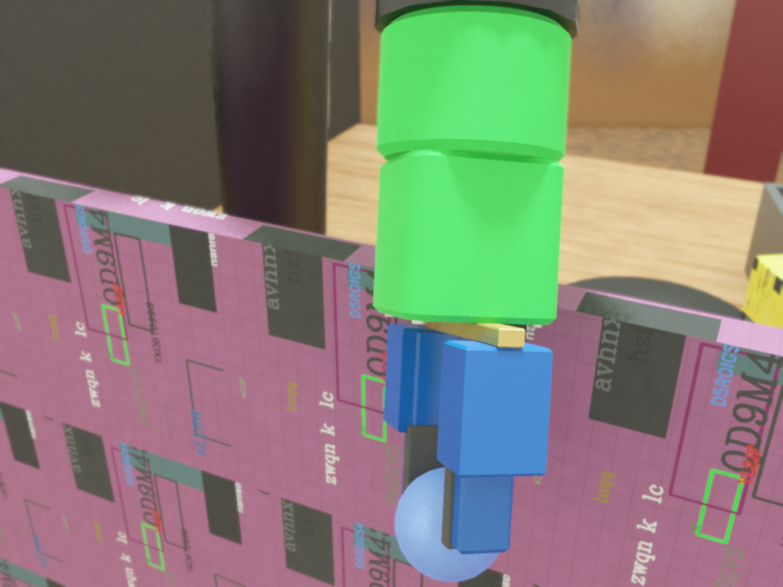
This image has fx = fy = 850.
[request] What is the Euclidean distance between the spot at pixel column 669, row 300 and the spot at pixel column 624, row 313?
a: 153.4 centimeters
b: 71.9 centimeters
[reply] b: 71.9 centimeters
[request] Is the spot at pixel column 631, row 290 nearer to the camera than the spot at pixel column 527, row 409, or the other way round?
a: the spot at pixel column 631, row 290
b: the spot at pixel column 527, row 409
[reply] b: the spot at pixel column 527, row 409
[request] Is the spot at pixel column 30, row 303 nearer to the camera than the spot at pixel column 472, row 96, or the other way round?
a: the spot at pixel column 30, row 303
b: the spot at pixel column 472, row 96
[reply] b: the spot at pixel column 472, row 96
[request] distance the spot at pixel column 30, row 303 and the spot at pixel column 472, row 96
a: 30.8 centimeters
b: 6.8 centimeters
c: 3.2 centimeters
d: 14.5 centimeters
[reply] a: 30.8 centimeters
[request] Based on this photo, what's the distance between the spot at pixel column 527, row 409 and the spot at pixel column 755, row 204?
a: 369.9 centimeters
b: 207.2 centimeters
c: 116.0 centimeters
d: 660.6 centimeters
[reply] c: 116.0 centimeters
[request] Less than 80 centimeters from the camera: is that where the spot at pixel column 624, row 313 is?
a: Yes
b: No
[reply] a: Yes
[request] What's the depth to the spot at pixel column 755, row 204?
a: 276.4 centimeters
b: 128.9 centimeters
[reply] b: 128.9 centimeters
[request] the camera and the spot at pixel column 669, row 300 more than 200 centimeters apart?
a: No
b: Yes
[reply] a: No
